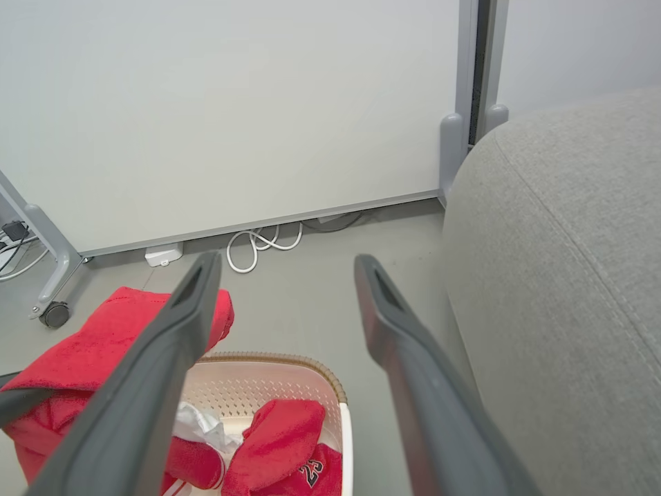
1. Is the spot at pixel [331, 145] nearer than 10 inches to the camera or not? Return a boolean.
false
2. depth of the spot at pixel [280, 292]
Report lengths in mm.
about 715 millimetres
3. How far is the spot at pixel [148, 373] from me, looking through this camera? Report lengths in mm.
about 63 millimetres
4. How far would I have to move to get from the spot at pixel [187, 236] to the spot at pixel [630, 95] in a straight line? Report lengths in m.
about 0.804 metres
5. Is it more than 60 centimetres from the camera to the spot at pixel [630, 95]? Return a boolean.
false
